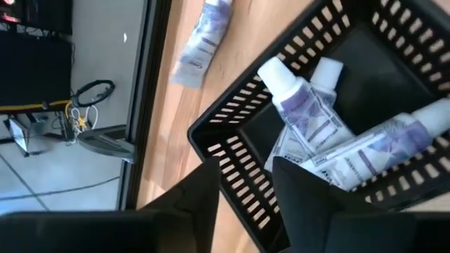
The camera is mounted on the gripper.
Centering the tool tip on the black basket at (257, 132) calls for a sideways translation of 1.7 centimetres to the right.
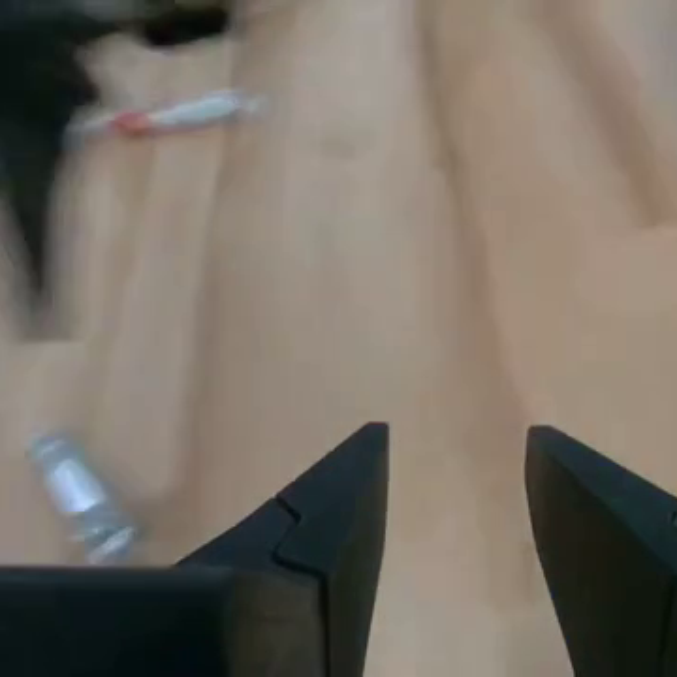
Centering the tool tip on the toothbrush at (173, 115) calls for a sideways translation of 16.5 centimetres to the left.
